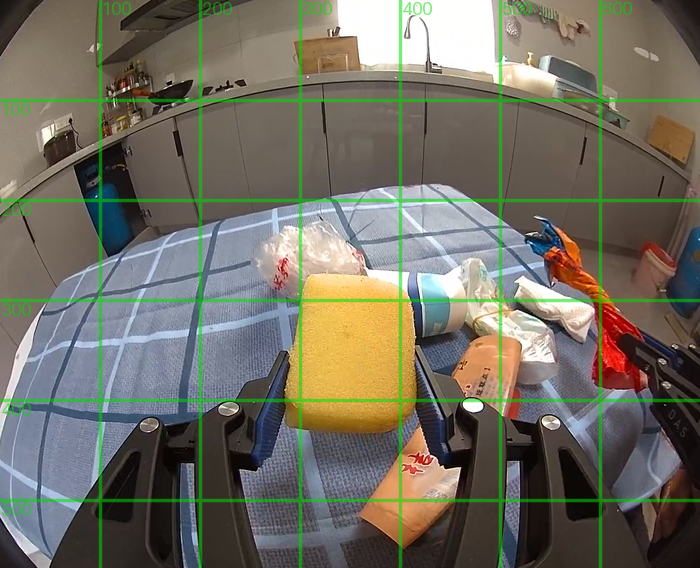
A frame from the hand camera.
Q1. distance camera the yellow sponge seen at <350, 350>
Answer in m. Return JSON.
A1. {"result_m": 0.105}

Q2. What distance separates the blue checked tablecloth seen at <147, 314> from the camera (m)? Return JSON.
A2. {"result_m": 0.282}

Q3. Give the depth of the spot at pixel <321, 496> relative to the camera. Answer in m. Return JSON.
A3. {"result_m": 0.142}

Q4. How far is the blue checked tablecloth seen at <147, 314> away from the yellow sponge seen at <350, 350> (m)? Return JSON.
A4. {"result_m": 0.309}

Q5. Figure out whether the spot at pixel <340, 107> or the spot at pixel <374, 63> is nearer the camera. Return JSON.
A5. {"result": "spot at pixel <340, 107>"}

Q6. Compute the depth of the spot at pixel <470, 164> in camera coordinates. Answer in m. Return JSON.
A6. {"result_m": 1.084}

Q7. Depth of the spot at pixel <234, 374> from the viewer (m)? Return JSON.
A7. {"result_m": 0.222}

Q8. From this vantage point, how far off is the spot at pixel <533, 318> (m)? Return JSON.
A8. {"result_m": 0.202}

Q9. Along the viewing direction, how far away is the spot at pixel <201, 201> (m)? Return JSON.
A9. {"result_m": 1.374}

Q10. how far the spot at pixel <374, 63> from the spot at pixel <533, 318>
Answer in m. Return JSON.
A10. {"result_m": 1.675}

